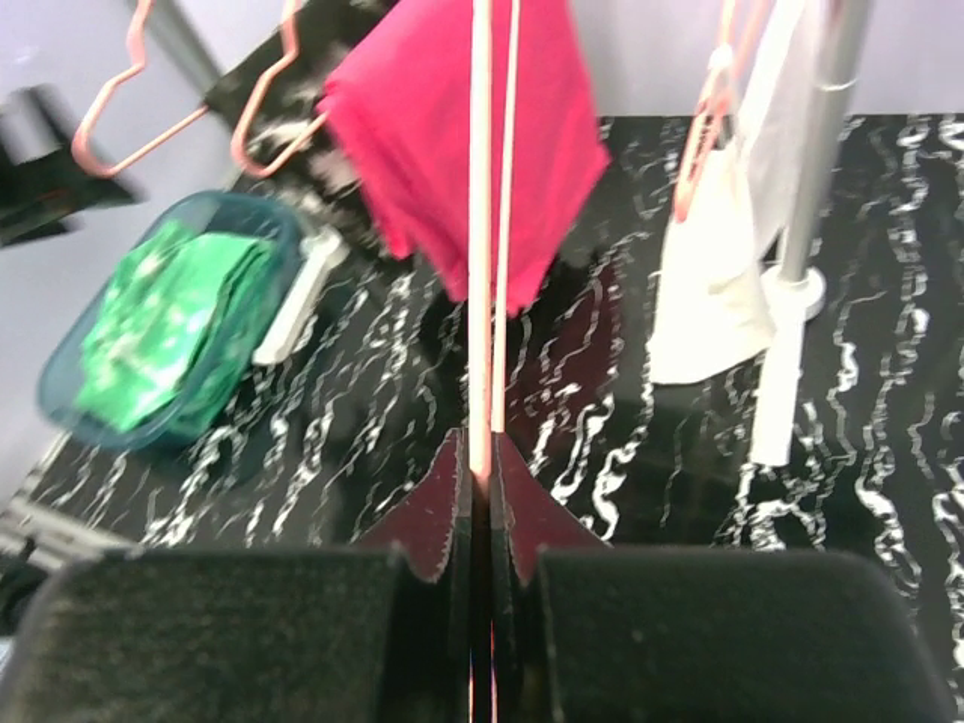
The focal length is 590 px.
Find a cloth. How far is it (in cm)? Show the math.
Position in the image: (178, 286)
Edge pixels: (134, 428), (219, 234)
Size in the image = √((219 - 134)² + (428 - 234)²) = 212 px
Real size ≈ 27.3 cm
Depth = focal length × real size / size in the image = 590 × 27.3 / 212 = 76.0 cm
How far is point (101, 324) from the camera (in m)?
0.742
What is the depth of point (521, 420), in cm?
61.2
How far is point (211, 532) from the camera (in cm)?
65.0
